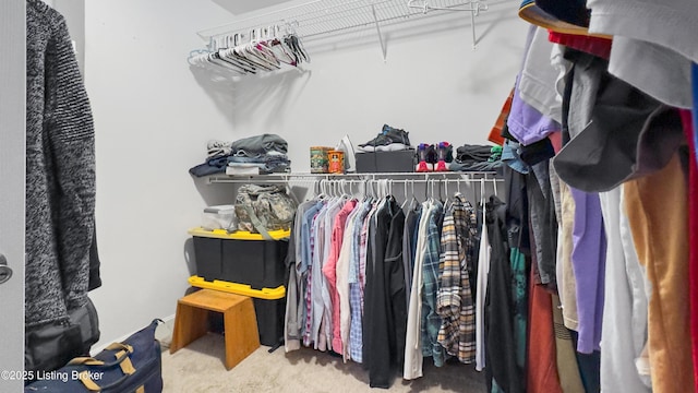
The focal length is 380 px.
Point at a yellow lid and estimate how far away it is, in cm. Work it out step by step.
Position in the image: (238, 234)
Endpoints: (189, 233), (290, 235)
Size in the image = sqrt((290 - 189)^2 + (235 - 233)^2) = 101 px
True size ≈ 67.5 cm
Distance from the camera = focal length * true size / size in the image = 380 * 67.5 / 101 = 254.0 cm
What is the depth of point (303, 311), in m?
2.404
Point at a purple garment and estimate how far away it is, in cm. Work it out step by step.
Position in the image: (589, 268)
Endpoints: (587, 193), (589, 353)
Size in the image = sqrt((589 - 587)^2 + (353 - 193)^2) = 160 px
True size ≈ 47.1 cm
Distance from the camera = focal length * true size / size in the image = 380 * 47.1 / 160 = 111.9 cm
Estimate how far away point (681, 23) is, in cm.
69.1
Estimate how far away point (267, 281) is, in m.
2.473
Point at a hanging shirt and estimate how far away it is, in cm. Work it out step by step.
Position in the image: (385, 295)
Endpoints: (378, 386), (389, 199)
Size in the image = sqrt((389 - 378)^2 + (386 - 199)^2) = 187 px
True size ≈ 103.7 cm
Distance from the camera = focal length * true size / size in the image = 380 * 103.7 / 187 = 210.7 cm
